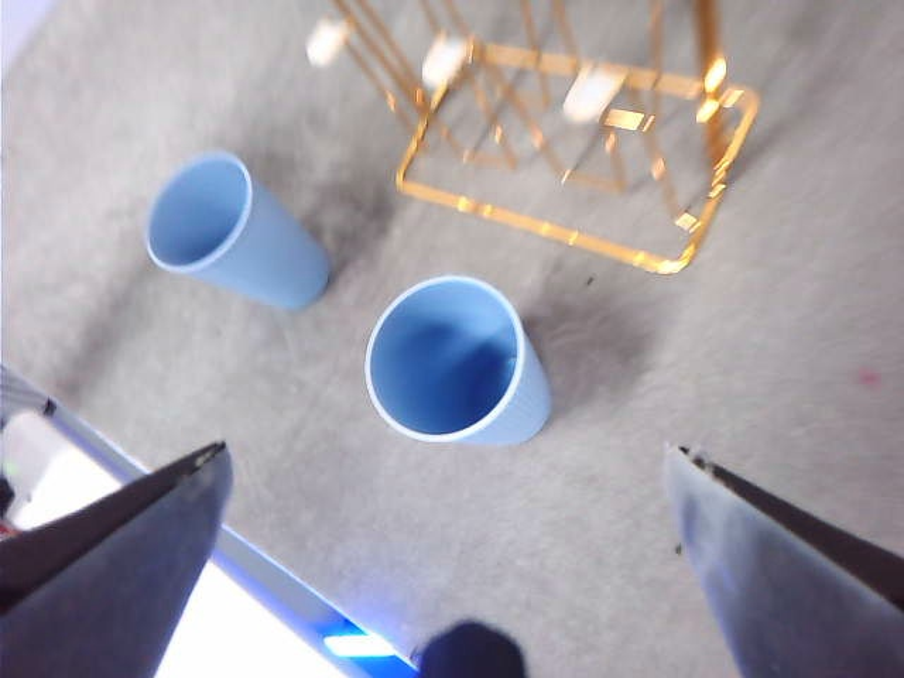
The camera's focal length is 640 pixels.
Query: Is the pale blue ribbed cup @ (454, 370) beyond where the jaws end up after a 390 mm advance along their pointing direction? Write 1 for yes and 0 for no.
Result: 0
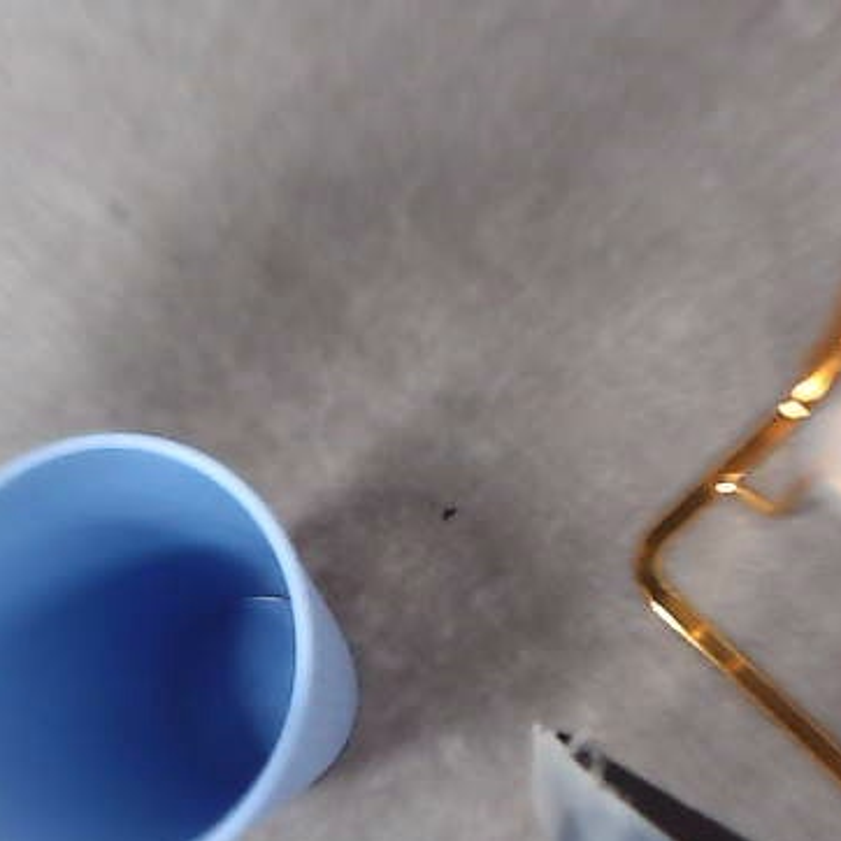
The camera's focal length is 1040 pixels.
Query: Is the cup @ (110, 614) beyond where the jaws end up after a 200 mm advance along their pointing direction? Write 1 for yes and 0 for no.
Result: 0
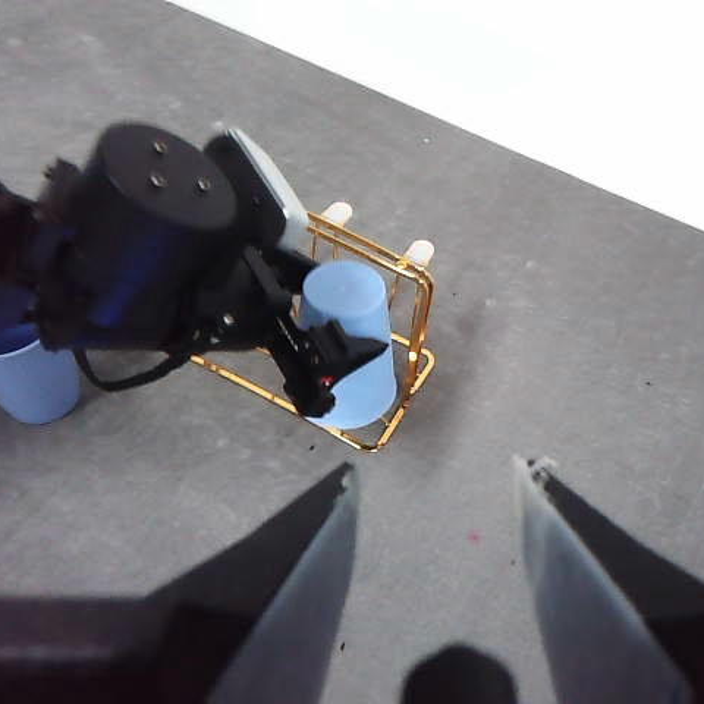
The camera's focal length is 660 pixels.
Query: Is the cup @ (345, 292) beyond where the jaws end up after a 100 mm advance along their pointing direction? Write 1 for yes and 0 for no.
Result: 1
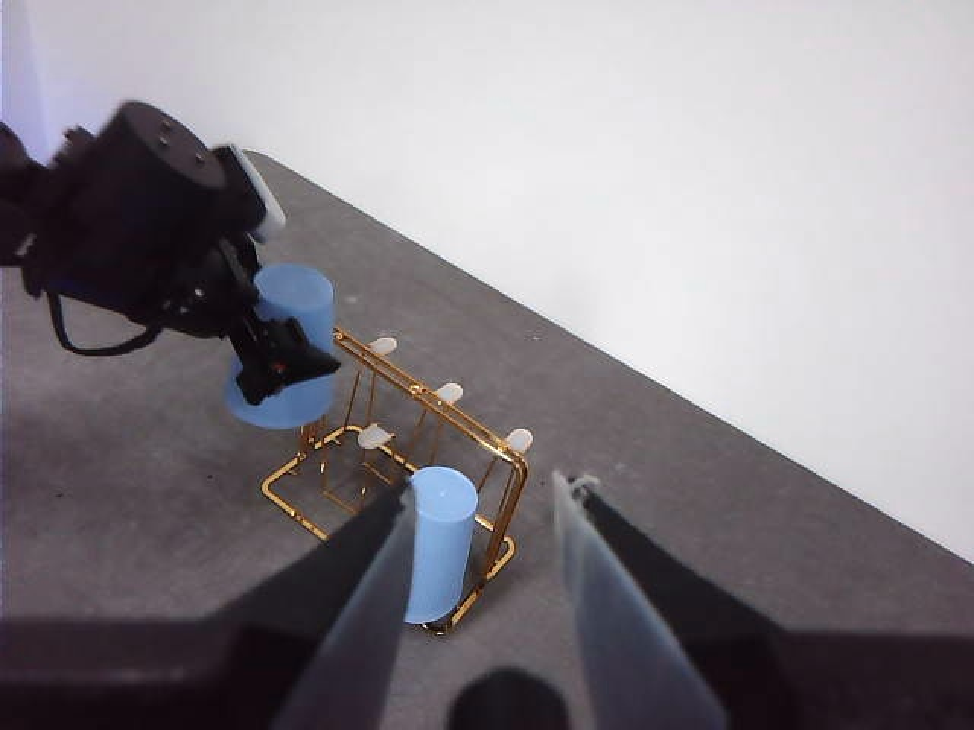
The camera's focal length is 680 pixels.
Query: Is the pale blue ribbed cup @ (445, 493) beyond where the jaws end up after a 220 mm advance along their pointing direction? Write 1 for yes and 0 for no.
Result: 1
